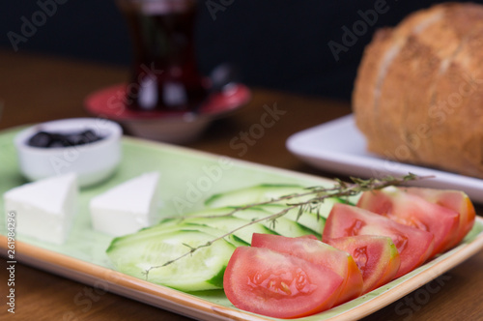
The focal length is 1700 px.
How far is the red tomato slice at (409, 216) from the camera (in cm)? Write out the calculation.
Opposite edges: (363, 192), (444, 246)
Physical span ≈ 5.3 cm
Span in the image = √((444 - 363)² + (246 - 192)²) = 97 px
Distance from the camera = focal length · physical span / span in the image = 1700 · 5.3 / 97 = 92.9 cm
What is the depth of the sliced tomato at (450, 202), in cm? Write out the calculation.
Opposite edges: (406, 187), (448, 250)
Physical span ≈ 4.1 cm
Span in the image = √((448 - 406)² + (250 - 187)²) = 76 px
Distance from the camera = focal length · physical span / span in the image = 1700 · 4.1 / 76 = 91.7 cm
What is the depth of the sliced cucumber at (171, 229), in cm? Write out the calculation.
Opposite edges: (110, 243), (249, 243)
Physical span ≈ 7.6 cm
Span in the image = 249 - 110 = 139 px
Distance from the camera = focal length · physical span / span in the image = 1700 · 7.6 / 139 = 92.9 cm
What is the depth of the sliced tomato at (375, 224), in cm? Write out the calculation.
Opposite edges: (325, 221), (429, 258)
Physical span ≈ 5.9 cm
Span in the image = √((429 - 325)² + (258 - 221)²) = 110 px
Distance from the camera = focal length · physical span / span in the image = 1700 · 5.9 / 110 = 91.2 cm
